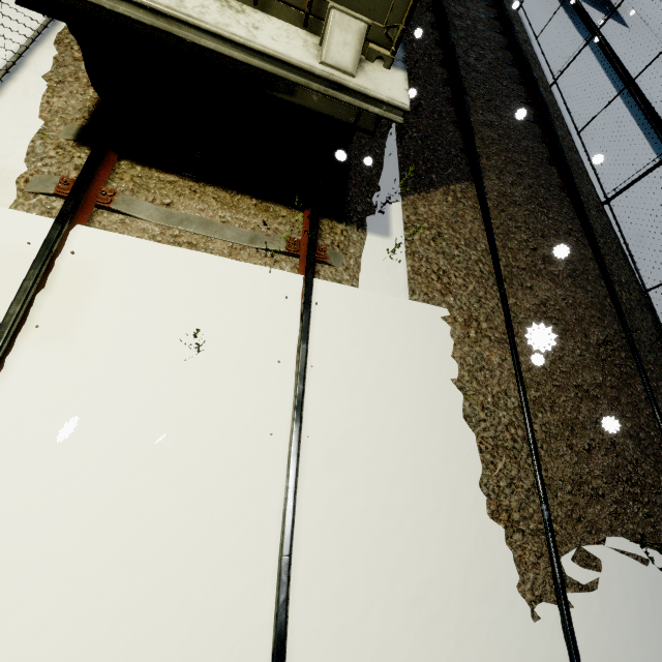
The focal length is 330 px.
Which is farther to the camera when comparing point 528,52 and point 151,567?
point 528,52

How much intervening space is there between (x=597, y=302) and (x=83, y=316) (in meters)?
6.09

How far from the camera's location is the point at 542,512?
3039 mm

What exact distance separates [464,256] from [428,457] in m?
2.56

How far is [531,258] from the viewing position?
183 inches

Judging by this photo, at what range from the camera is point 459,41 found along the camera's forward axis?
7.20 meters

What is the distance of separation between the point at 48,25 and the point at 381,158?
168 inches

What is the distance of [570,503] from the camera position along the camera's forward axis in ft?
10.5

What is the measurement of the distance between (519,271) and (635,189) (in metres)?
5.71

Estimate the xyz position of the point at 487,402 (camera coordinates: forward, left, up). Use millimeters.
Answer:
(3373, -1597, -733)

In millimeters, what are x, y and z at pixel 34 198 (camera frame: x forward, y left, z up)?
(2939, 2632, 1180)

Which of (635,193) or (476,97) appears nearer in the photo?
(476,97)

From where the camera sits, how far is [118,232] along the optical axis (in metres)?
3.05

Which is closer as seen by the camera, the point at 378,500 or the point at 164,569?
the point at 164,569

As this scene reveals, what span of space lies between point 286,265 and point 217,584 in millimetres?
2707

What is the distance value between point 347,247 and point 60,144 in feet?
9.88

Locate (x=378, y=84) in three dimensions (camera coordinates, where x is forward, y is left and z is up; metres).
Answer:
(2.53, -0.36, 1.89)

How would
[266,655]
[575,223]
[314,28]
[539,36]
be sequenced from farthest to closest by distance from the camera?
1. [539,36]
2. [575,223]
3. [314,28]
4. [266,655]

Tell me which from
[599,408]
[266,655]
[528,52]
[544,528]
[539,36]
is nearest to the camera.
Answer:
[266,655]

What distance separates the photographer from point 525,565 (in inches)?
111

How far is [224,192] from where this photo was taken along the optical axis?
11.8ft

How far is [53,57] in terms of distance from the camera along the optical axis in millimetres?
3688

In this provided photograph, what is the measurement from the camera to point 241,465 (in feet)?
8.12
